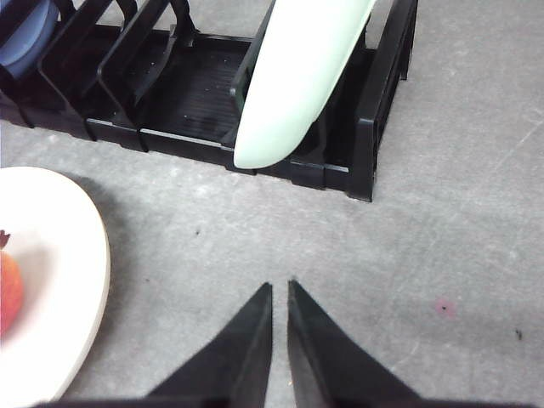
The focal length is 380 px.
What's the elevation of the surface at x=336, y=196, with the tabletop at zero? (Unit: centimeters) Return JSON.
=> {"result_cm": 0.0}
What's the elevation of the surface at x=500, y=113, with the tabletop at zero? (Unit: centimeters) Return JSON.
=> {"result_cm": 0.0}
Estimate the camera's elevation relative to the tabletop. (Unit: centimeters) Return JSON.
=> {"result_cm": 22.4}
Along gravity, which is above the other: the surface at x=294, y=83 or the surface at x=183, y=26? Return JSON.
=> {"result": "surface at x=294, y=83"}
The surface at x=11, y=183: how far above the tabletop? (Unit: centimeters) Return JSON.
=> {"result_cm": 1.8}
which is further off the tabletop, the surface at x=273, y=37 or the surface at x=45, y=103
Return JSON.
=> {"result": "surface at x=273, y=37"}
